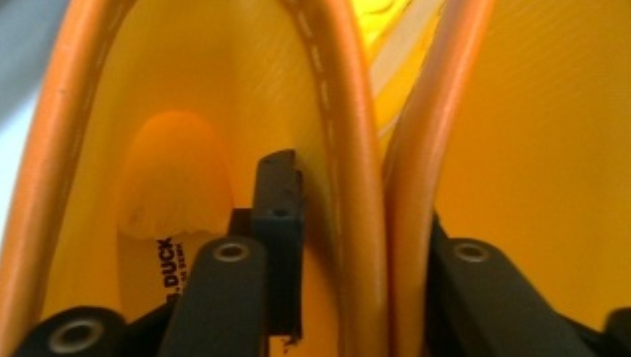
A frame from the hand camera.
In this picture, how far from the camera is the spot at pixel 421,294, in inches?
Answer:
From the viewpoint of this photo, the spot at pixel 421,294 is 3.0in away.
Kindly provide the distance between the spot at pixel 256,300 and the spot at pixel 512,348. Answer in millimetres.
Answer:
distance from the spot at pixel 256,300 to the spot at pixel 512,348 is roughly 36mm
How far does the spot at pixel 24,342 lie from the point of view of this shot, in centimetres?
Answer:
The estimated depth of the spot at pixel 24,342 from the camera is 5.7cm.
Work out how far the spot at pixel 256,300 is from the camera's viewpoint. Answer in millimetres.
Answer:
The spot at pixel 256,300 sits 65mm from the camera.
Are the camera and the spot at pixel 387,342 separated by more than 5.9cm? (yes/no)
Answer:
yes
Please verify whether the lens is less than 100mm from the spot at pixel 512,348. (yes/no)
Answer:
yes
